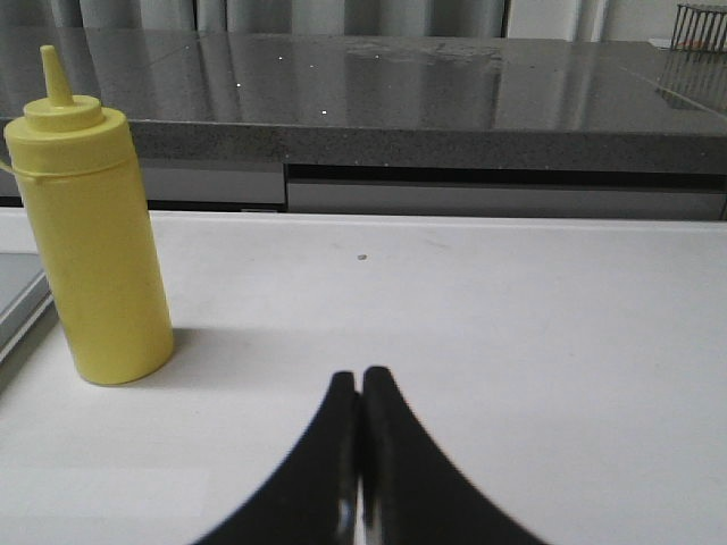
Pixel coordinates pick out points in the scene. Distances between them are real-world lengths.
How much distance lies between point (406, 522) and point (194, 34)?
1.095 meters

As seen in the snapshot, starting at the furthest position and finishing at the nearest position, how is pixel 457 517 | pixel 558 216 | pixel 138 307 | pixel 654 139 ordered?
pixel 558 216 > pixel 654 139 > pixel 138 307 > pixel 457 517

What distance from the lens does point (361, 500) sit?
0.358 feet

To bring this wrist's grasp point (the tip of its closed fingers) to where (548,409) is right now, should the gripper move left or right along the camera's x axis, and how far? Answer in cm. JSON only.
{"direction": "right", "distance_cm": 11.2}

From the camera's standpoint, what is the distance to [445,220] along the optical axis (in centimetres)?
57.7

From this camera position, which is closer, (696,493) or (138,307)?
(696,493)

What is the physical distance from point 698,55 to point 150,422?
1012mm

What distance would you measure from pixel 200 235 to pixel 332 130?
163mm

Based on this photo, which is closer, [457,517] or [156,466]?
[457,517]

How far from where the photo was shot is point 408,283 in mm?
470

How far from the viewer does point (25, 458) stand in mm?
304

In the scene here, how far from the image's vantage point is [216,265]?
19.40 inches

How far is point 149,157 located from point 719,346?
517 mm

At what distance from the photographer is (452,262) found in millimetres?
502

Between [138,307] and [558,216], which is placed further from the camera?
[558,216]

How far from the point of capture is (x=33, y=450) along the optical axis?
0.310 meters

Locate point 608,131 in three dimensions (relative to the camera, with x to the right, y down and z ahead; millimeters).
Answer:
(236, -122, 535)

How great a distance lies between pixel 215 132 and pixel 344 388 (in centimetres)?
48.4

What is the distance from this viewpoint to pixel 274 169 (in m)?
0.578

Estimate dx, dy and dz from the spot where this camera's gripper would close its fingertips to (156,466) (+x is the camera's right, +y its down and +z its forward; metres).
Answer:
(-0.112, 0.079, 0.185)

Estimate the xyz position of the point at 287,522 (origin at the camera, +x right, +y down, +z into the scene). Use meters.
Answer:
(-0.008, 0.030, 0.065)

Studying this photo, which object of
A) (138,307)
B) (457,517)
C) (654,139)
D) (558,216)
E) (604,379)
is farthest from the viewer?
(558,216)

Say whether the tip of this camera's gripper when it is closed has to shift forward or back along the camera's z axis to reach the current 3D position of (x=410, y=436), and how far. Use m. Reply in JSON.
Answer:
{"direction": "back", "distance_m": 0.031}

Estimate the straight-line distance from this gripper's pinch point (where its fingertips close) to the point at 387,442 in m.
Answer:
0.033

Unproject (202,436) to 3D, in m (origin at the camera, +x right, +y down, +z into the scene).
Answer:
(-0.089, 0.101, 0.320)

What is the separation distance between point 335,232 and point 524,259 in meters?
0.180

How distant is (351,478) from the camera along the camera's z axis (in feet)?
0.250
